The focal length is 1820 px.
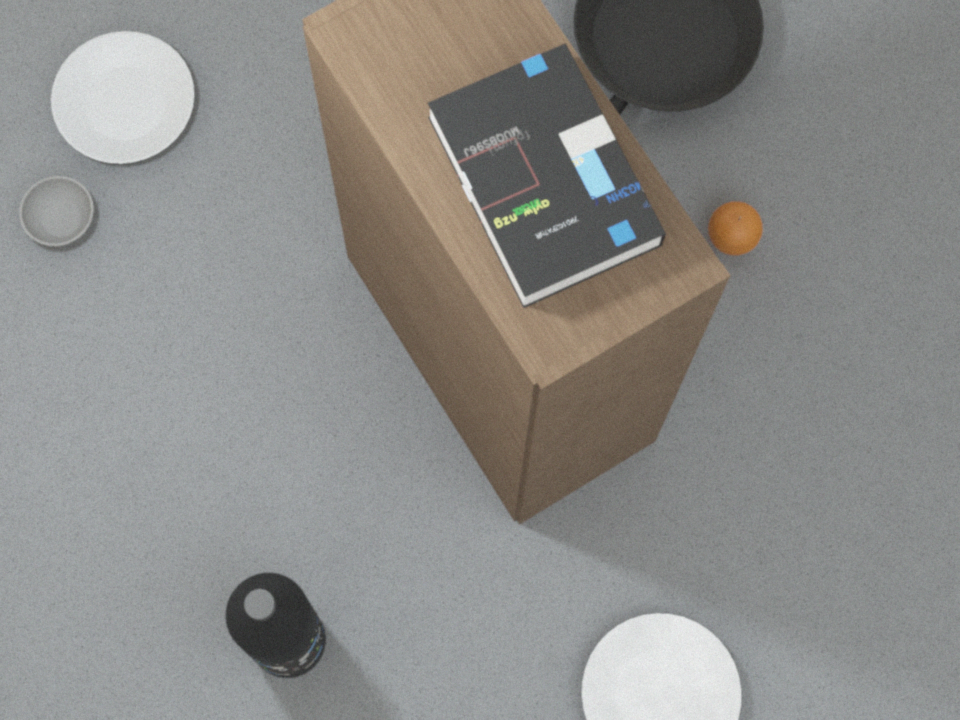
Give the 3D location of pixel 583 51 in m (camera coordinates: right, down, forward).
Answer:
(0.130, -0.388, 2.286)

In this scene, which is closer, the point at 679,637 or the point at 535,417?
the point at 535,417

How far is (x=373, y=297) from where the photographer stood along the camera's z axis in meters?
2.233

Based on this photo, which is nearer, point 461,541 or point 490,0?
point 490,0

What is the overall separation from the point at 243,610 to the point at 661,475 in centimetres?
57.4

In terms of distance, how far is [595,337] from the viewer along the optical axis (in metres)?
1.555

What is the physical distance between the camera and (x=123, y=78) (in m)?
2.308

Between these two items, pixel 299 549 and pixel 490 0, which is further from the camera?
pixel 299 549

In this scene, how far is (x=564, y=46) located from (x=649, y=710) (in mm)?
859

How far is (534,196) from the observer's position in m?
1.554

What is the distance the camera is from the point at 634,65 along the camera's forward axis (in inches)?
91.27

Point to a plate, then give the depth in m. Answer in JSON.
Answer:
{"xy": [122, 97], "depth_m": 2.301}

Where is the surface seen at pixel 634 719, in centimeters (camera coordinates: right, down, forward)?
(17.8, 41.5, 210.0)

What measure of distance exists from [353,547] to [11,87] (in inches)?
29.02

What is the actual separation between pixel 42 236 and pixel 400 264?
591 millimetres

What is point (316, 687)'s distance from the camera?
2.111 metres

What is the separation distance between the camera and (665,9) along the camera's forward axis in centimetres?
233.9

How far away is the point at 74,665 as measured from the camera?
2116mm

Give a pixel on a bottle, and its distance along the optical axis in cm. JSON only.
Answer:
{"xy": [275, 625], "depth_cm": 185.6}
